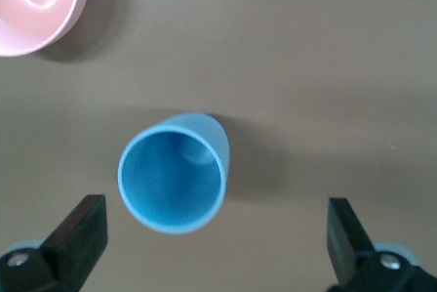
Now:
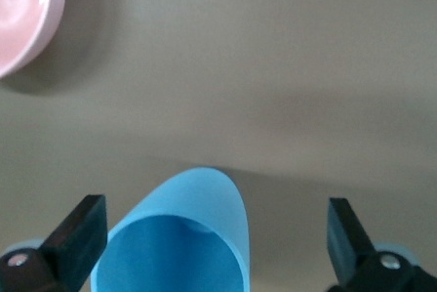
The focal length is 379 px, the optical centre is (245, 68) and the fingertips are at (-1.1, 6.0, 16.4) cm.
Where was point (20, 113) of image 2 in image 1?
[55, 76]
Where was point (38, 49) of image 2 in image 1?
[68, 27]
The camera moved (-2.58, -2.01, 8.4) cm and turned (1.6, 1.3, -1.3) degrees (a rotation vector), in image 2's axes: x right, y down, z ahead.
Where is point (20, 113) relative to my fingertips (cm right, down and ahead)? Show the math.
Match in image 1: (55, 76)
Lens distortion: small
Without the rotation = (55, 76) rotated by (-1.6, -1.3, 1.3) degrees = (44, 82)
Shift in y = 82 - 113 = -31 px
Pixels from centre = 82 - 68 = 14 px
Depth = (focal length * move down - pixels from centre * move ahead) / shift = (379 * (-2.01) - 14 * 8.4) / (-31) = (-761.79 - 117.6) / (-31) = -879.39 / (-31) = 28.4 cm
Right of the camera = (x - centre x) * depth / focal length = (20 - 245) * 28.4 / 379 = -16.9 cm
Down from the camera = (y - centre y) * depth / focal length = (113 - 68) * 28.4 / 379 = 3.4 cm
Offset = (right, down, depth) - fingertips = (-16.9, 3.4, 28.4) - (-1.1, 6.0, 16.4) = (-15.8, -2.6, 12.0) cm
If I closed now, would that point be between the fingertips? no
